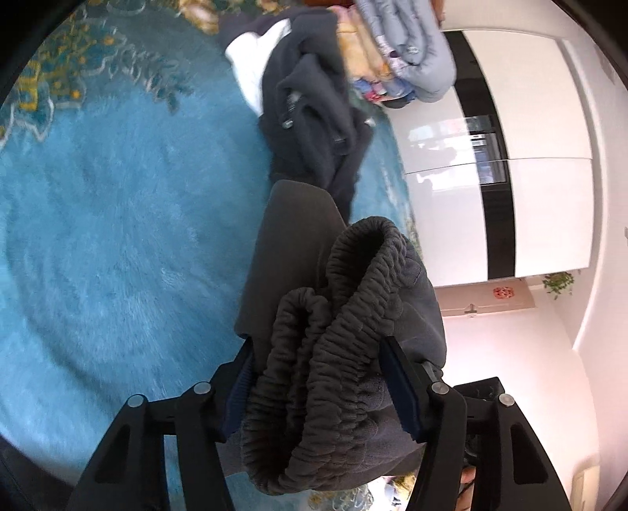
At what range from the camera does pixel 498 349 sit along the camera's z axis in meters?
2.159

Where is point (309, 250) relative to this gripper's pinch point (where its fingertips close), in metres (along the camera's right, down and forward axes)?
(-0.005, -0.051, 0.015)

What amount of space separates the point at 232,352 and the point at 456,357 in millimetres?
2880

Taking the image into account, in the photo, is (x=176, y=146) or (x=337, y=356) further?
(x=176, y=146)

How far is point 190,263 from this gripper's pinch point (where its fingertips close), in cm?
11.6

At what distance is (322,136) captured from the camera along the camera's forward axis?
25.5 centimetres

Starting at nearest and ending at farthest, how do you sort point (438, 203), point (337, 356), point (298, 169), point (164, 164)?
point (337, 356)
point (164, 164)
point (298, 169)
point (438, 203)

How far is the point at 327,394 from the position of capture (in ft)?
0.311

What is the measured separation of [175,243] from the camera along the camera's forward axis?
6.29 inches

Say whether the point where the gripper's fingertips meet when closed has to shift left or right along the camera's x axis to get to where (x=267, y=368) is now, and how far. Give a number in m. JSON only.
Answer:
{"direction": "left", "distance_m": 0.023}

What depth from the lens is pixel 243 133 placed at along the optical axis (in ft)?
0.755

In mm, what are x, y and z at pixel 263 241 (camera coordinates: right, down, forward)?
(-31, -20, 134)

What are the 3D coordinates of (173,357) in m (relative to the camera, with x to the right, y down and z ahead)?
(-0.105, 0.059, 0.147)

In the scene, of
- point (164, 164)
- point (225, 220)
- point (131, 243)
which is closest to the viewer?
point (131, 243)

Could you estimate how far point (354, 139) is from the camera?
29.5cm

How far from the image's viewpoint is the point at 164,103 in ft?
0.459

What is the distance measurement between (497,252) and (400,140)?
3.861 feet

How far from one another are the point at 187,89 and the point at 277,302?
227 millimetres

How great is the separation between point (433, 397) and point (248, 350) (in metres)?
0.080

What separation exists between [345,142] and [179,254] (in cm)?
25.3

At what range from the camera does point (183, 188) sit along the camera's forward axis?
0.167 meters

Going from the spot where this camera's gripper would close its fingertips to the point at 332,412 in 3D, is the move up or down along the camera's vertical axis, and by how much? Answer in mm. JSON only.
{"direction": "down", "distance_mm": 23}

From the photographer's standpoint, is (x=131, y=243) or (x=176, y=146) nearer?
(x=131, y=243)

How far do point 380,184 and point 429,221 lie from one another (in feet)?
3.831

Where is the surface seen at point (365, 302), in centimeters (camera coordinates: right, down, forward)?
(2.1, 1.1, 10.5)

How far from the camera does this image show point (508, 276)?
1.636 m

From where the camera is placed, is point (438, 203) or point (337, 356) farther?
point (438, 203)
